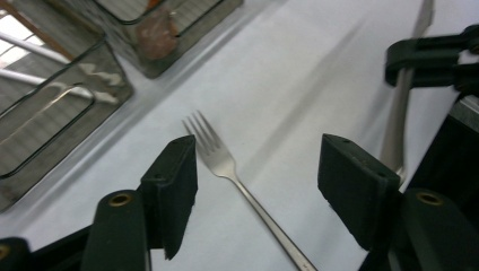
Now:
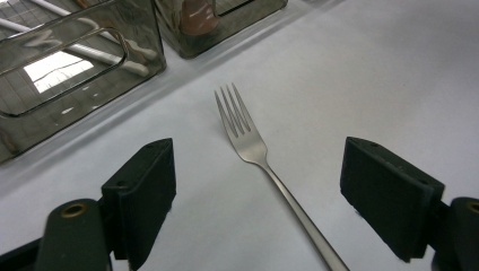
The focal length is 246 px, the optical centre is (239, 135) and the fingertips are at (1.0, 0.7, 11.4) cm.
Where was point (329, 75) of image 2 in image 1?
[287, 78]
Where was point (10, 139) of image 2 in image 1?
[9, 191]
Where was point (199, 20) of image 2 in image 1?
[158, 46]
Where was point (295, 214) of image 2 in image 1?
[261, 217]
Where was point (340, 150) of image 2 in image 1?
[297, 154]
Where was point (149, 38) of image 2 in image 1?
[111, 65]
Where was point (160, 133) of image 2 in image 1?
[141, 161]
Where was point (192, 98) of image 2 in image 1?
[164, 121]
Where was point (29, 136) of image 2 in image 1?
[24, 183]
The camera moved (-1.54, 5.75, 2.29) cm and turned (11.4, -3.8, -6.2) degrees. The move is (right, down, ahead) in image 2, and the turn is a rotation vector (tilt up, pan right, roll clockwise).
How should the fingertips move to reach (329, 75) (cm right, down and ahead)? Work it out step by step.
Same point in image 1: (287, 78)
Lens distortion: small
With the camera's turn undone = (287, 78) rotated by (-11.4, 3.8, 6.2) degrees = (306, 134)
Shift in y = 134 − 75 = 59 px
Pixels from centre = 134 − 135 = -1 px
Depth = (focal length × move down − pixels from centre × move ahead) / shift = (246 × 5.75 − (-1) × 2.29) / 59 = (1414.5 − (-2.29)) / 59 = 1416.79 / 59 = 24.0 cm
Right of the camera ≈ 8.8 cm
Down from the camera ≈ -6.0 cm
Offset = (right, down, depth) − fingertips = (8.8, -6.0, 24.0) − (1.0, 0.7, 11.4) = (7.8, -6.7, 12.6) cm
Between the fingers? no
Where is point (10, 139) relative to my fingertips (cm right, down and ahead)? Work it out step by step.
Same point in image 1: (9, 191)
Lens distortion: small
With the camera's turn undone = (9, 191) rotated by (-11.4, 3.8, 6.2) degrees = (19, 215)
Shift in y = 215 − 139 = 76 px
Pixels from centre = 215 − 135 = 80 px
Depth = (focal length × move down − pixels from centre × move ahead) / shift = (246 × 5.75 − 80 × 2.29) / 76 = (1414.5 − 183.2) / 76 = 1231.3 / 76 = 16.2 cm
Right of the camera = (x − centre x) × depth / focal length = (10 − 239) × 16.2 / 246 = -15.1 cm
Down from the camera = (y − centre y) × depth / focal length = (139 − 135) × 16.2 / 246 = 0.3 cm
Offset = (right, down, depth) − fingertips = (-15.1, 0.3, 16.2) − (1.0, 0.7, 11.4) = (-16.1, -0.4, 4.8) cm
Between the fingers? no
